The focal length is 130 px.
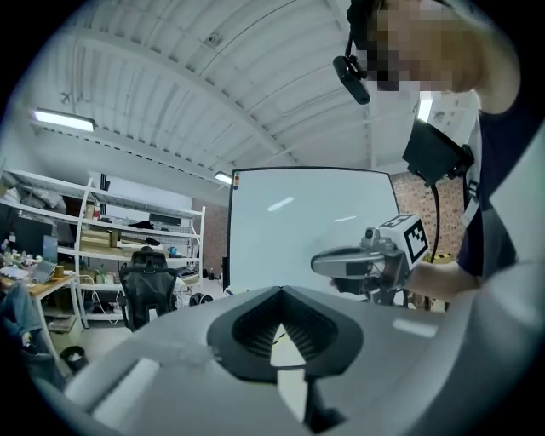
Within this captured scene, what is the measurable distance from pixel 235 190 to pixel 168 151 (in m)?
2.164

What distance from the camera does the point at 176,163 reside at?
190.8cm

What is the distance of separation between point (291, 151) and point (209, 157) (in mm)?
1498

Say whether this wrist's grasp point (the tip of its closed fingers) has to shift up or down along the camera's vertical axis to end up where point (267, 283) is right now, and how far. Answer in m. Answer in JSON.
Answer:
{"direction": "down", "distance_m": 0.280}

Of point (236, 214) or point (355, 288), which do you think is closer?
point (355, 288)

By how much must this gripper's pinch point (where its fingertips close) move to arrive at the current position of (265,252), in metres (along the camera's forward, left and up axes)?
(0.576, 0.063, -0.118)

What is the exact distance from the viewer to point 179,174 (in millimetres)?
2299

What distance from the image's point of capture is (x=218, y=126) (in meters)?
1.476

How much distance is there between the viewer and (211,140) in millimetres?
1693

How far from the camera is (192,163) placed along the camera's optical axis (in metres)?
2.137

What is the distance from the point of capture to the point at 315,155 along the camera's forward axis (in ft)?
7.142

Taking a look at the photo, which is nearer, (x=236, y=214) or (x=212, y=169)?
(x=236, y=214)

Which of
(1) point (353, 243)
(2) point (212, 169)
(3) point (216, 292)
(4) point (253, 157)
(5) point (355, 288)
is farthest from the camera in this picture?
(3) point (216, 292)

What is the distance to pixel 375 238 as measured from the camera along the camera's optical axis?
0.194 meters

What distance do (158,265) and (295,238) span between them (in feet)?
3.746

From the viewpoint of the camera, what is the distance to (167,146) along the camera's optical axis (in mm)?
1598

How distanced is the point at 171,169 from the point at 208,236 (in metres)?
3.286

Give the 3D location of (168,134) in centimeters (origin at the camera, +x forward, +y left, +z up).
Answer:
(140.3, 163.4, 131.4)

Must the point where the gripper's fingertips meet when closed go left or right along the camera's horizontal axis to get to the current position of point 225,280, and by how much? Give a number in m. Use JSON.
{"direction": "left", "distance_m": 0.284}

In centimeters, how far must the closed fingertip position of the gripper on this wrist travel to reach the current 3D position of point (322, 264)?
9.9

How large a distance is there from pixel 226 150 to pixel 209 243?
158.37 inches

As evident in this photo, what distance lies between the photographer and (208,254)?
4.792 meters

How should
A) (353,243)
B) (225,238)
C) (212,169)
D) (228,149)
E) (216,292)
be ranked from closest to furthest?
(353,243) → (228,149) → (212,169) → (216,292) → (225,238)

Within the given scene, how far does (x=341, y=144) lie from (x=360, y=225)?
1.864 meters

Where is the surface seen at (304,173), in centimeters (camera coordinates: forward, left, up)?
(77.1, -18.2, 30.1)

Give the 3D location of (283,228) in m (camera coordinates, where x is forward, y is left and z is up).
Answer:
(0.708, -0.047, -0.043)

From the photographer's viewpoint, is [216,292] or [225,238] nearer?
[216,292]
